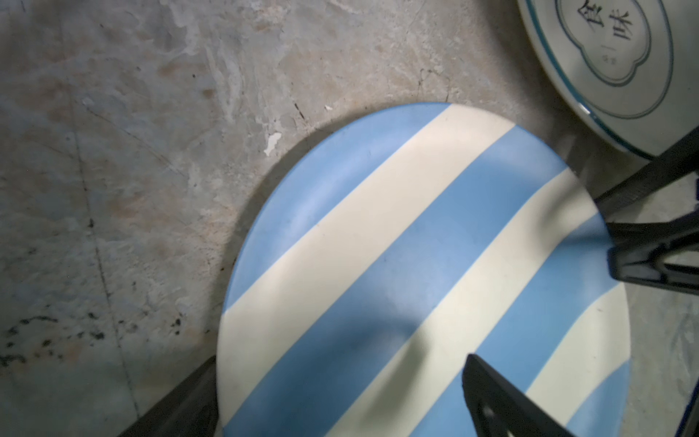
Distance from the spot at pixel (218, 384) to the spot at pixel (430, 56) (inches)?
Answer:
6.9 in
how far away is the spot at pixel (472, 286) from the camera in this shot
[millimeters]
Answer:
120 mm
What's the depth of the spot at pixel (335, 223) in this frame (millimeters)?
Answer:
106 mm
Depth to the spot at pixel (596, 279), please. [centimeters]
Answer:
13.2 cm
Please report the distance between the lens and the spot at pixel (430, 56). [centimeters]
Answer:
13.6 cm
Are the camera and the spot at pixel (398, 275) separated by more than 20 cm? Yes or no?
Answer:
no
